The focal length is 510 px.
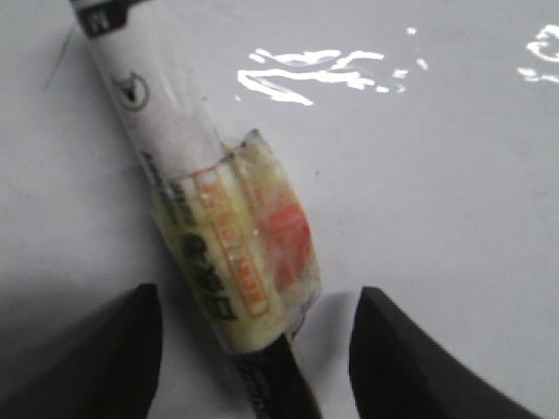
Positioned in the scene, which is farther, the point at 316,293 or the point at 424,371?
the point at 316,293

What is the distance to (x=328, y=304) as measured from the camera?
0.449 feet

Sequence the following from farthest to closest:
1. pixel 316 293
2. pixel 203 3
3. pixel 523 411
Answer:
pixel 316 293, pixel 203 3, pixel 523 411

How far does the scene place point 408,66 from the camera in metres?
0.120

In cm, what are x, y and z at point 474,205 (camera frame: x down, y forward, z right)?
(-0.1, 13.4, 5.0)

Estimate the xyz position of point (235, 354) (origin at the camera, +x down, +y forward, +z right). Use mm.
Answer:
(30, 110, -9)

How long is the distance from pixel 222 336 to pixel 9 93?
0.226 feet

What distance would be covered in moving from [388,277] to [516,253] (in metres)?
0.035

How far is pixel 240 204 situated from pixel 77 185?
42 millimetres

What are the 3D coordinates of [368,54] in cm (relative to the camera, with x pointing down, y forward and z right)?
(-3.6, 11.8, 2.0)

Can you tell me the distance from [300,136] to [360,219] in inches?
1.06

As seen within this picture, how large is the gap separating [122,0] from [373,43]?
60 mm

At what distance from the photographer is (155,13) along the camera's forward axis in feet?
0.270

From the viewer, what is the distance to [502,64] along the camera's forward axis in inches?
4.87

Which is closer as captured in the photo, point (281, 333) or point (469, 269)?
point (281, 333)

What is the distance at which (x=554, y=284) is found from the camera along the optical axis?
0.147m

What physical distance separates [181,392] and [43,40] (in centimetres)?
9.3

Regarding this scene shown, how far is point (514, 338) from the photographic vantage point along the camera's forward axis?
15.1 centimetres

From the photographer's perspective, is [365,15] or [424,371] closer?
[424,371]

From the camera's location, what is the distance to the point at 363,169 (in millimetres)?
127

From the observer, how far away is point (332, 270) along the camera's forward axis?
13.4 cm

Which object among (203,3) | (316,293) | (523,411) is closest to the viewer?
(523,411)

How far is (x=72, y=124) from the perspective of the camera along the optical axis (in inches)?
4.41
